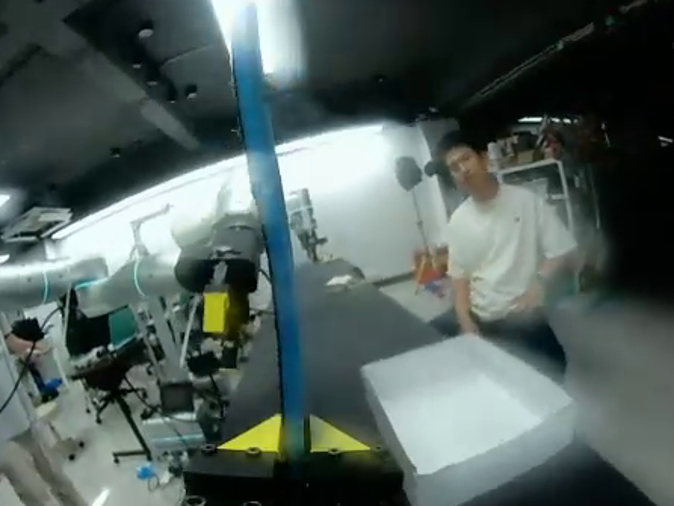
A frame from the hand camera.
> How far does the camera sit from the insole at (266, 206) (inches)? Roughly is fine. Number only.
3
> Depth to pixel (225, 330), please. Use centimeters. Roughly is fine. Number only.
30
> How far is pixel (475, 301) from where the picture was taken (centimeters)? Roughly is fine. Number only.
133
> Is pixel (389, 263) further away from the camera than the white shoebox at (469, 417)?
Yes.
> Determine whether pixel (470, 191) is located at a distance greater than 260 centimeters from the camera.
No.
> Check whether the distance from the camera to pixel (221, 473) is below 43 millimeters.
No.
